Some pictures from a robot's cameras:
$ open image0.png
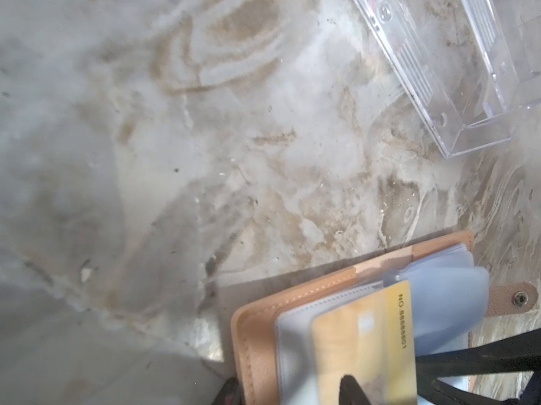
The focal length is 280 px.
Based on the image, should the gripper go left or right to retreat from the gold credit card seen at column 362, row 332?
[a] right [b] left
b
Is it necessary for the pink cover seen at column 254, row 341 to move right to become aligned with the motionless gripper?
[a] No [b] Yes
b
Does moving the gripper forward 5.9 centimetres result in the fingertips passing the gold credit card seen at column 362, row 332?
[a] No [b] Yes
b
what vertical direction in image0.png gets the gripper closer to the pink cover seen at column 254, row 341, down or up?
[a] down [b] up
b
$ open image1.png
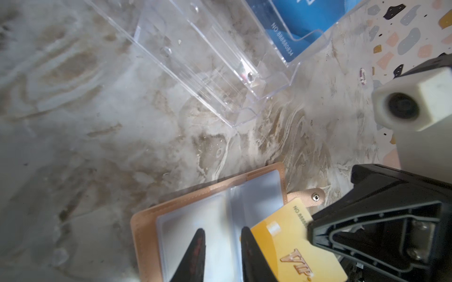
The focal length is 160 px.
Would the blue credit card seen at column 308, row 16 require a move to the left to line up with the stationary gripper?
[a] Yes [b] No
a
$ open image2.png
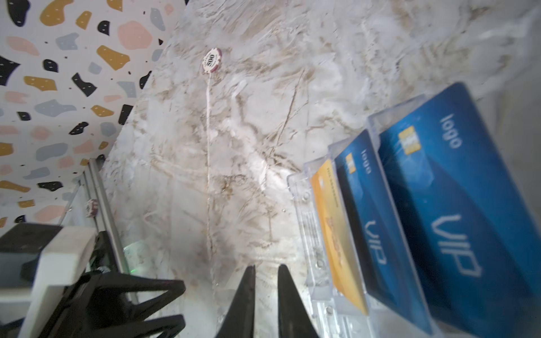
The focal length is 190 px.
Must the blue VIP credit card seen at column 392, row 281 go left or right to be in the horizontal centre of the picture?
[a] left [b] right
a
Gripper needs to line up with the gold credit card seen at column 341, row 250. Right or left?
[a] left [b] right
b
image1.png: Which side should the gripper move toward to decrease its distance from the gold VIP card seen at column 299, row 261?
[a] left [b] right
b
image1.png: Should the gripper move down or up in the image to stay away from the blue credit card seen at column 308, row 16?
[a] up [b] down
b
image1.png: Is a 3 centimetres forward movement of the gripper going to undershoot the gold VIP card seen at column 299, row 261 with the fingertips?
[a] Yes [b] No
b
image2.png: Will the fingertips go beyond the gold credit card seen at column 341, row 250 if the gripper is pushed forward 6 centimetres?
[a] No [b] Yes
b
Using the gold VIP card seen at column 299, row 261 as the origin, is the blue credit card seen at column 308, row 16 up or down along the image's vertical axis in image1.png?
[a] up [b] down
a
